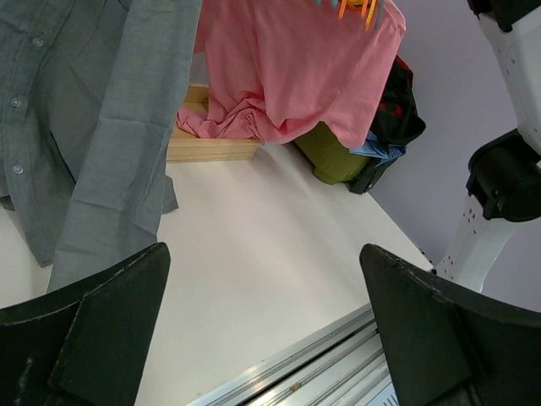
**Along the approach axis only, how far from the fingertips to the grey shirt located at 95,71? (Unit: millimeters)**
Roughly 337 millimeters

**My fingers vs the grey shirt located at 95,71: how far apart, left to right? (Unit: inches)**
Left 9.3 inches

